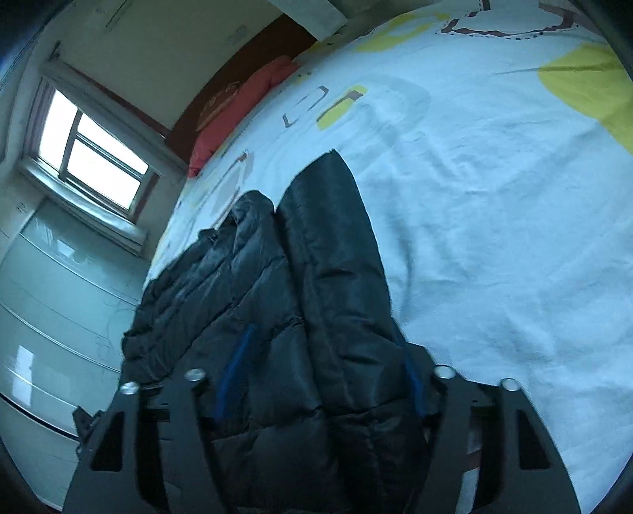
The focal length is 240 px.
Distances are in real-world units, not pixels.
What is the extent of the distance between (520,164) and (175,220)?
1070mm

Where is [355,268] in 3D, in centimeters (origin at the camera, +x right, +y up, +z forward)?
(1.6, -0.1, 11.3)

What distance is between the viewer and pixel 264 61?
1141mm

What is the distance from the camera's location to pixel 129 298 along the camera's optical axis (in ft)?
6.242

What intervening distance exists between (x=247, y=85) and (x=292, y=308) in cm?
133.3

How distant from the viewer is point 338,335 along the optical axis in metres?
0.099

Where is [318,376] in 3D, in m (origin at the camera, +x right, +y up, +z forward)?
(-0.001, -0.045, 0.093)

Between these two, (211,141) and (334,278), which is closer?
(334,278)

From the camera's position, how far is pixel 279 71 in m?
0.890

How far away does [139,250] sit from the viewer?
2003mm

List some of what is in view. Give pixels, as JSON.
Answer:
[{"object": "pale cabinet", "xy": [59, 308]}, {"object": "window", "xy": [91, 150]}]

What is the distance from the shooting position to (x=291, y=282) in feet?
0.411

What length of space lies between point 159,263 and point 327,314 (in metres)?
0.785

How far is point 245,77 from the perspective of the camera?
120.3 cm

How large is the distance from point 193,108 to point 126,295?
6.152 ft

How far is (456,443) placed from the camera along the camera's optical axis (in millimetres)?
43

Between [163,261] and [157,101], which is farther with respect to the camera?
[157,101]

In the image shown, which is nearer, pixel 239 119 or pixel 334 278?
pixel 334 278
